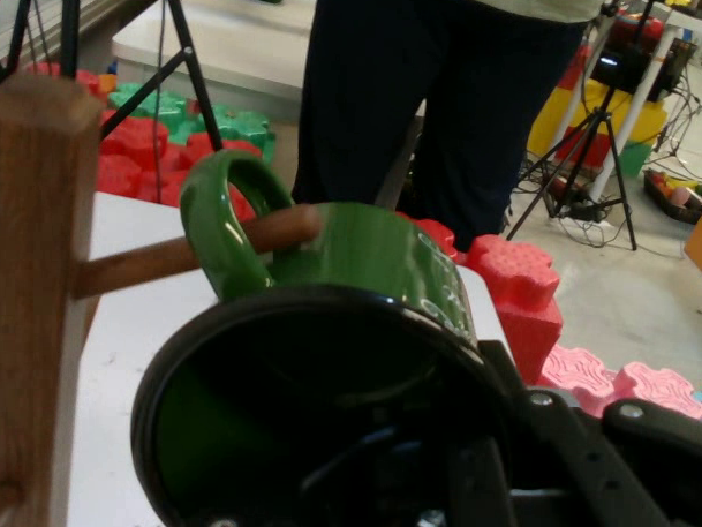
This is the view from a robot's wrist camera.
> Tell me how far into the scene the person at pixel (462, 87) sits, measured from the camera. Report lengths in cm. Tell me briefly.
The person at pixel (462, 87) is at a depth of 106.4 centimetres.
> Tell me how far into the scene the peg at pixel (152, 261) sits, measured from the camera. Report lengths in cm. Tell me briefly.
The peg at pixel (152, 261) is at a depth of 17.8 centimetres.
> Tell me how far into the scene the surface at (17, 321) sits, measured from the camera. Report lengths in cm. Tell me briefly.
The surface at (17, 321) is at a depth of 17.7 centimetres.
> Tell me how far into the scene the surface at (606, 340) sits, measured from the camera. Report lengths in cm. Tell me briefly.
The surface at (606, 340) is at a depth of 195.7 centimetres.
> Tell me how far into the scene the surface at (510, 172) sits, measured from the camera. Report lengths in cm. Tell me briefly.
The surface at (510, 172) is at a depth of 116.5 centimetres.
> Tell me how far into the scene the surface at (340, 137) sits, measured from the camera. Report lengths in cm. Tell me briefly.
The surface at (340, 137) is at a depth of 109.6 centimetres.
